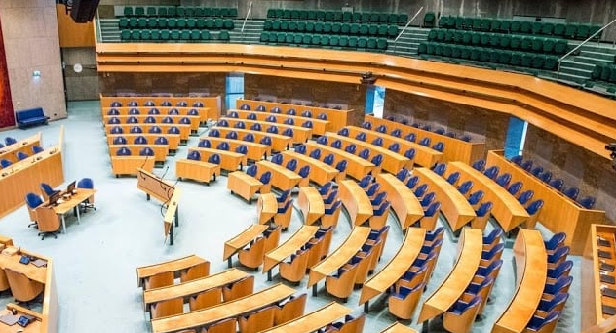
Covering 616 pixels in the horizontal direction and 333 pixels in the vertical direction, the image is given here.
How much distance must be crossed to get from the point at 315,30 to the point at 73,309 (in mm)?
14200

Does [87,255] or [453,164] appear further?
[453,164]

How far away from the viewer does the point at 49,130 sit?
16.6 meters

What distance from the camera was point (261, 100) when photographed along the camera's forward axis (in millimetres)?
18257

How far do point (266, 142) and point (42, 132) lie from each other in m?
7.41

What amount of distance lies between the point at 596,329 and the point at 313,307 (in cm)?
464

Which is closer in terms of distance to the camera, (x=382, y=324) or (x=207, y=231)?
(x=382, y=324)

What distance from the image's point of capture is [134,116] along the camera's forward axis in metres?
15.7

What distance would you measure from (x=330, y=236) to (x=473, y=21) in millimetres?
11139

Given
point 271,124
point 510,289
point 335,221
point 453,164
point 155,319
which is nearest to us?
point 155,319

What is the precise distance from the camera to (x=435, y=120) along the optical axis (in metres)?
14.9

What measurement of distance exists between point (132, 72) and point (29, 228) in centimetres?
866

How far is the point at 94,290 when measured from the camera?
792cm

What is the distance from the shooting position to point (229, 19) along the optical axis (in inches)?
816

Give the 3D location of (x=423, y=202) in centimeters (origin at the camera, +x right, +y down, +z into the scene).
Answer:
(230, 72, 1004)

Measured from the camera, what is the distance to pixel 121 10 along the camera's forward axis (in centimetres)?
2119

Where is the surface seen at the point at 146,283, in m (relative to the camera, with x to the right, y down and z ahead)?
(-2.36, 1.72, 7.54)

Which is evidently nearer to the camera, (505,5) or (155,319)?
(155,319)

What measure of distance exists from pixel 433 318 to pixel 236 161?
7.35 meters

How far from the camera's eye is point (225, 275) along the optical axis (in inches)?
295

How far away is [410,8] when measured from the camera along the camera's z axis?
19.7 metres

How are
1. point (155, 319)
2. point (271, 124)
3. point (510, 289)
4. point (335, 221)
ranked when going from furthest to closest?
point (271, 124) → point (335, 221) → point (510, 289) → point (155, 319)

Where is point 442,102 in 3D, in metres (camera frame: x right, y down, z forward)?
(3.85, -1.83, 14.43)
